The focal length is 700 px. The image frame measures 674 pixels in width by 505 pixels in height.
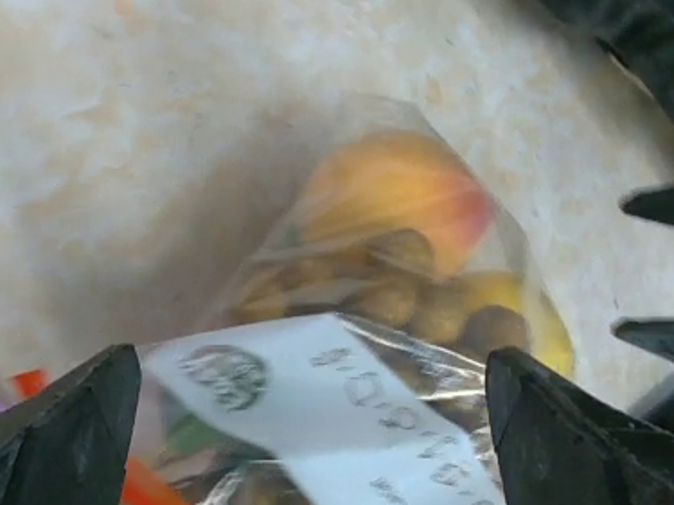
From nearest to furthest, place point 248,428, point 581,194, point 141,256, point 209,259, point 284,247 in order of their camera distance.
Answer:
point 248,428, point 284,247, point 141,256, point 209,259, point 581,194

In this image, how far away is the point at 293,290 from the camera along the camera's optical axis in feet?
0.80

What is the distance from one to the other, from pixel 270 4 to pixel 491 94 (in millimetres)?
175

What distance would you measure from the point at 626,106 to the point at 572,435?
0.54 meters

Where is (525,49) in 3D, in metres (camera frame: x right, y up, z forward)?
(0.132, 0.142, 0.501)

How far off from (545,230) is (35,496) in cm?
45.7

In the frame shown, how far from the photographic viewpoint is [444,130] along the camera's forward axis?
17.66 inches

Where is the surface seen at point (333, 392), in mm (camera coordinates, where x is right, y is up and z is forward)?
(-1, -43, 217)

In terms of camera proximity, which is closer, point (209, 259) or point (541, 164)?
point (209, 259)

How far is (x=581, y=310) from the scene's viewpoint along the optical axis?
52.8 centimetres

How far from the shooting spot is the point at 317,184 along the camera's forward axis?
299 mm

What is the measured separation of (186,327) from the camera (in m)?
0.34

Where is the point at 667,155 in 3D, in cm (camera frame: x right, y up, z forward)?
(28.3, 8.3, 61.3)

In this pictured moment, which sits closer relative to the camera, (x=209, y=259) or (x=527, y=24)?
(x=209, y=259)

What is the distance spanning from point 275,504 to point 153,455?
0.04 metres

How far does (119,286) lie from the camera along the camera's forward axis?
31.5 cm

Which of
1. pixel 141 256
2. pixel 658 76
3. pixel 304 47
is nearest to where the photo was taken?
pixel 141 256

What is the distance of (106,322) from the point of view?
0.31 metres

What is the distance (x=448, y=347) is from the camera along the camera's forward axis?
0.781ft

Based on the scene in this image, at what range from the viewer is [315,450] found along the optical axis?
20.8cm

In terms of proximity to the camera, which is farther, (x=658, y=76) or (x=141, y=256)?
(x=658, y=76)

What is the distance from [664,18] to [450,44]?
0.14 meters

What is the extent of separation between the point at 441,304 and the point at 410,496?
0.220 ft
